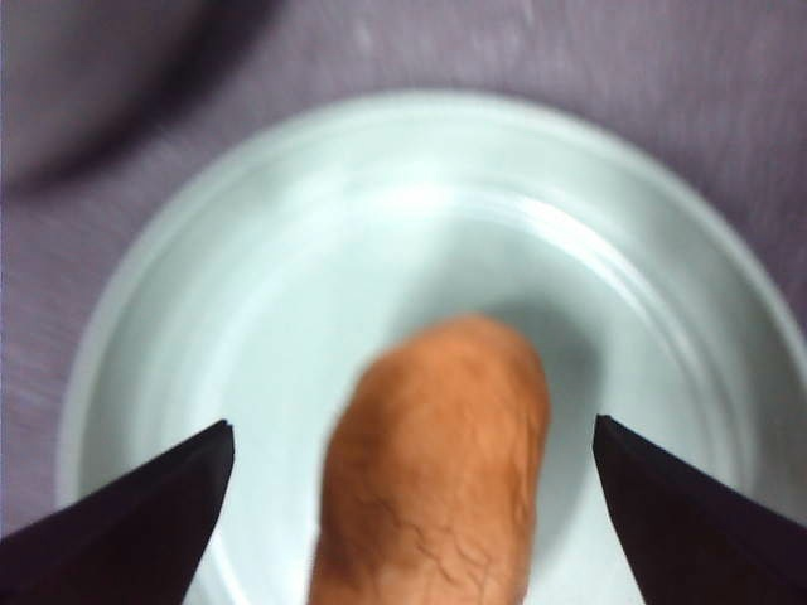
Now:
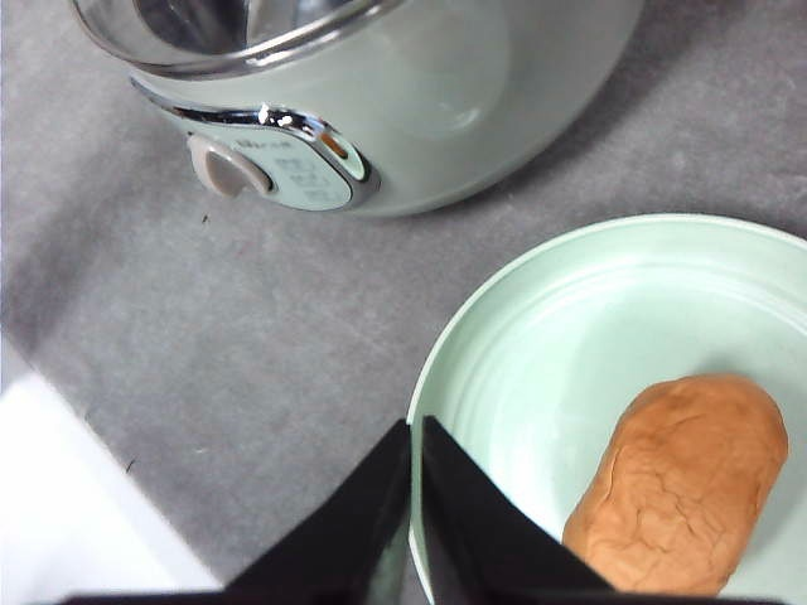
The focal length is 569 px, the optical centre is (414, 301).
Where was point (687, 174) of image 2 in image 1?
[377, 51]
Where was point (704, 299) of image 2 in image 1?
[428, 215]
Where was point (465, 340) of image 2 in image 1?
[128, 356]
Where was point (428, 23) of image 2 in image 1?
out of view
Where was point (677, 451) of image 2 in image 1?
[404, 461]
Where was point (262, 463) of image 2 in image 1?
out of view
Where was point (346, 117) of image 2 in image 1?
out of view
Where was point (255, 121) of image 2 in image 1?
out of view
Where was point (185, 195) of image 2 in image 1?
out of view
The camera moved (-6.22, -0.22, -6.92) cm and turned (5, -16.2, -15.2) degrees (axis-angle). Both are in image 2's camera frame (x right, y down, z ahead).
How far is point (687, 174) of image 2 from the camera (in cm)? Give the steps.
Same point in image 1: (377, 51)
Lens distortion: small
Corrected for the turn = (377, 51) rotated by (-5, 16.2, 15.2) degrees = (598, 120)
Parallax in x = 598 - 687 = -89 px
Pixels from centre = 598 - 414 = 184 px
Depth = (focal length * move right - pixels from centre * move ahead) / parallax = (569 * (-6.22) - 184 * (-6.92)) / (-89) = (-3539.18 - (-1273.28)) / (-89) = -2265.9 / (-89) = 25.5 cm
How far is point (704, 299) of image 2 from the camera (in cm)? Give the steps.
Same point in image 1: (428, 215)
Lens distortion: small
Corrected for the turn = (428, 215) rotated by (-5, 16.2, 15.2) degrees = (609, 291)
Parallax in x = 609 - 704 = -95 px
Pixels from centre = 609 - 414 = 195 px
Depth = (focal length * move right - pixels from centre * move ahead) / parallax = (569 * (-6.22) - 195 * (-6.92)) / (-95) = (-3539.18 - (-1349.4)) / (-95) = -2189.78 / (-95) = 23.1 cm
